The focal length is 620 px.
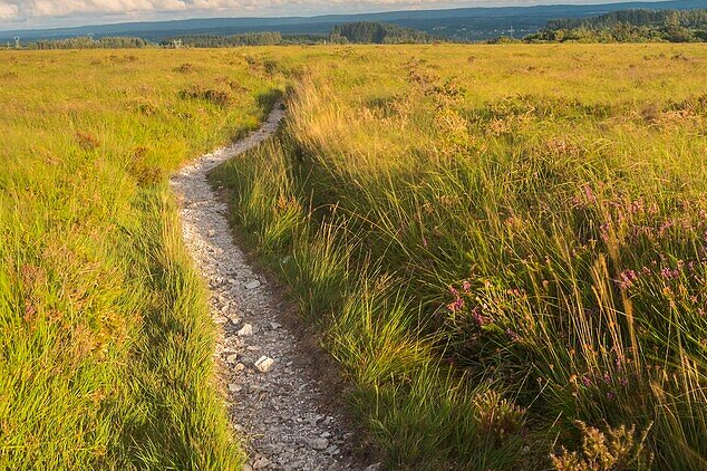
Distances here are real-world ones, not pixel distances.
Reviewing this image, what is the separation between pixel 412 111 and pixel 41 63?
39079 millimetres

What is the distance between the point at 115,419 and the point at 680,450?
380 cm

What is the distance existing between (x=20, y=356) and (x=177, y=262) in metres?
3.19

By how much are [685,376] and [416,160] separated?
18.7ft

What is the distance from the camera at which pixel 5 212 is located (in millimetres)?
7097

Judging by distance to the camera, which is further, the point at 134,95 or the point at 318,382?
the point at 134,95

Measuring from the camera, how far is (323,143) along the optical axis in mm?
11508

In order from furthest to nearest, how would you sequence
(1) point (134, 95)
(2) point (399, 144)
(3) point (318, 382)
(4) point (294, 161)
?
(1) point (134, 95), (4) point (294, 161), (2) point (399, 144), (3) point (318, 382)

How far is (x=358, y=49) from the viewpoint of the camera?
5484 cm

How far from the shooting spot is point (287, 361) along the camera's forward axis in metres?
6.09

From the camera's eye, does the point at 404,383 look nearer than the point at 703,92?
Yes

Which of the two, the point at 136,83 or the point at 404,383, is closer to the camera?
the point at 404,383

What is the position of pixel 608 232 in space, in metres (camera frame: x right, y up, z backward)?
(2.11, 0.03, -4.95)

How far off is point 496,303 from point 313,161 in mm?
7248

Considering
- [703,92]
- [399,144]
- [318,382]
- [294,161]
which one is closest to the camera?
[318,382]

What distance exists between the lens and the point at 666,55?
4071cm

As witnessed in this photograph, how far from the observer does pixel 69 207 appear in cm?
877

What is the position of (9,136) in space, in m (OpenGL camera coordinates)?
(-6.79, 2.01, -12.94)

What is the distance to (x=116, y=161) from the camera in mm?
13016

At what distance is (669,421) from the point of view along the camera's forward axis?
11.7 ft

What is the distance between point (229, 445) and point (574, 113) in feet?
41.0

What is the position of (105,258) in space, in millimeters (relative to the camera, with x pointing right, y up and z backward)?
(-2817, -237, -7467)

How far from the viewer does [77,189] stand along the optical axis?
31.8 ft
